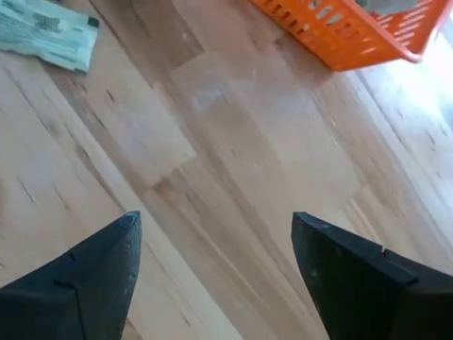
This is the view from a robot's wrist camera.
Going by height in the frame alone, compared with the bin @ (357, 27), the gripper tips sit lower.
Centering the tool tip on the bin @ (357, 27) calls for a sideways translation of 0.078 meters to the right.
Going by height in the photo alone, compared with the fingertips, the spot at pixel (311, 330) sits lower.
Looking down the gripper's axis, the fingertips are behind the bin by 0.083 meters.
